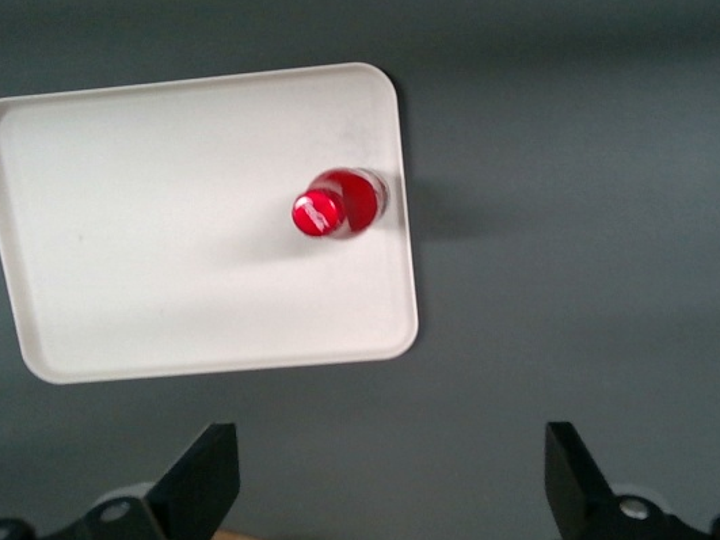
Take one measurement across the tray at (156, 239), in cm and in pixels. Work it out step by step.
Physical size: about 26.8 cm
Opposite edges: (183, 81), (213, 371)
Size in pixels = sqrt((213 - 183)^2 + (371 - 81)^2) = 292 px
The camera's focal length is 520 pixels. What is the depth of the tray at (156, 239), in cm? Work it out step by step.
Depth = focal length * physical size / size in pixels = 520 * 26.8 / 292 = 47.7 cm
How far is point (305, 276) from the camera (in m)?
0.48
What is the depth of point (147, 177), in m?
0.47
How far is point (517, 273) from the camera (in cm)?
48.1
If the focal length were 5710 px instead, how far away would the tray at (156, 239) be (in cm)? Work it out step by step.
Depth = focal length * physical size / size in pixels = 5710 * 26.8 / 292 = 524.1 cm
